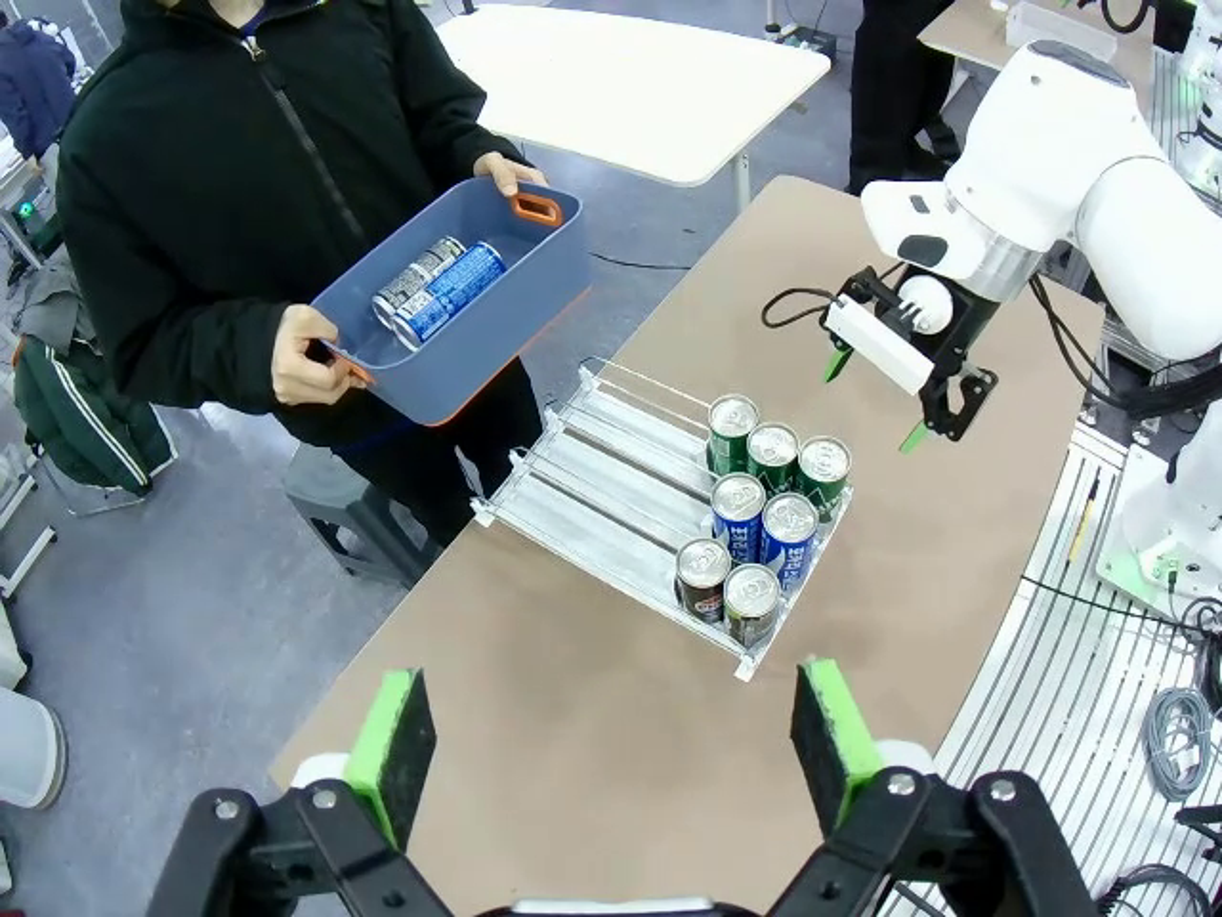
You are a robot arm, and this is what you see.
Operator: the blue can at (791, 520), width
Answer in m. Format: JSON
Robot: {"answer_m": 0.048}
